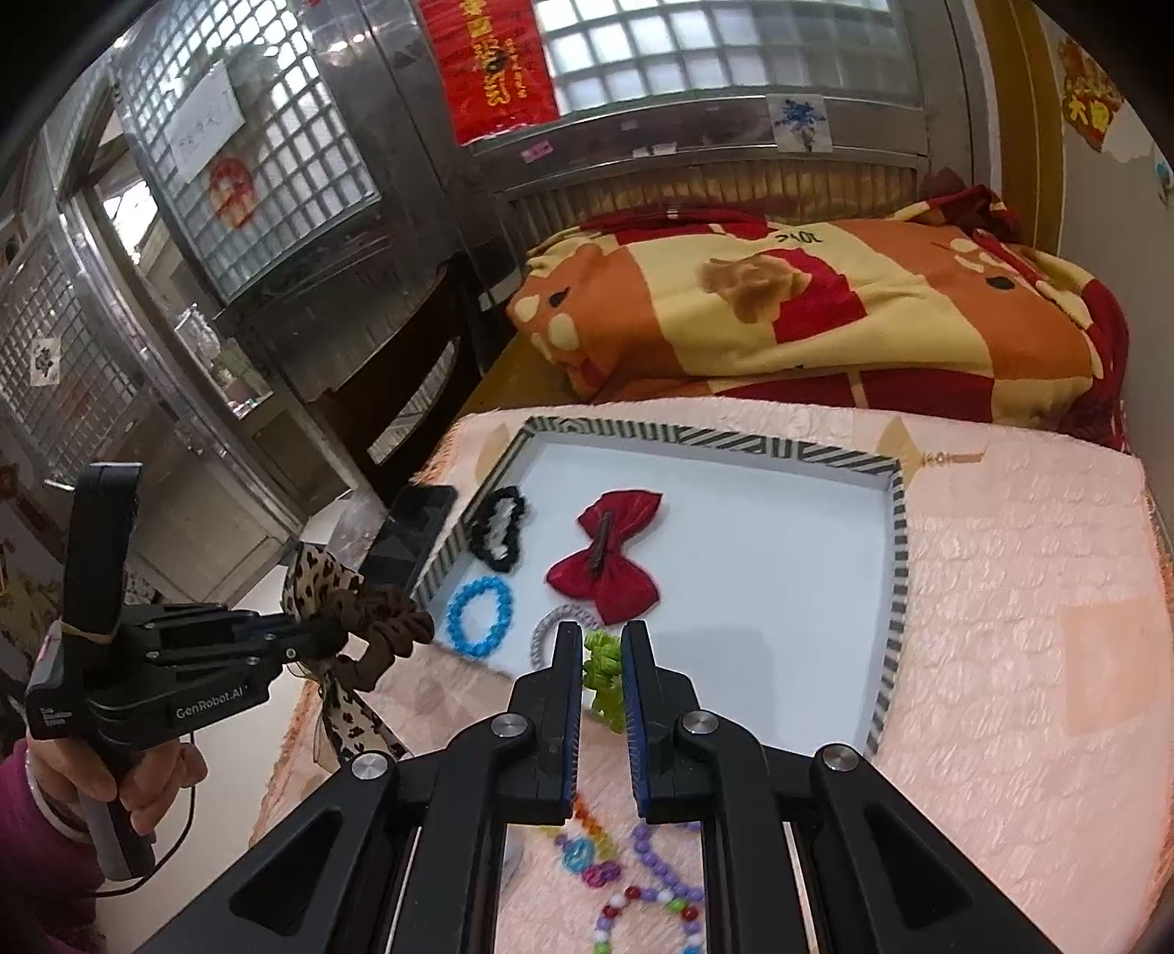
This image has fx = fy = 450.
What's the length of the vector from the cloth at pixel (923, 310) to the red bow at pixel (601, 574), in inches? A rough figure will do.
13in
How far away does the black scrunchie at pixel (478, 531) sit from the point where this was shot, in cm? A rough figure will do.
37cm
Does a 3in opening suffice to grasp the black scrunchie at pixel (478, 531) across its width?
Yep
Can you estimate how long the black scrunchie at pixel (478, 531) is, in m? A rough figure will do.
0.07m
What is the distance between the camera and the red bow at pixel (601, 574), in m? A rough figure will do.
0.31m
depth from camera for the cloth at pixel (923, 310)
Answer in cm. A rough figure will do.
26cm
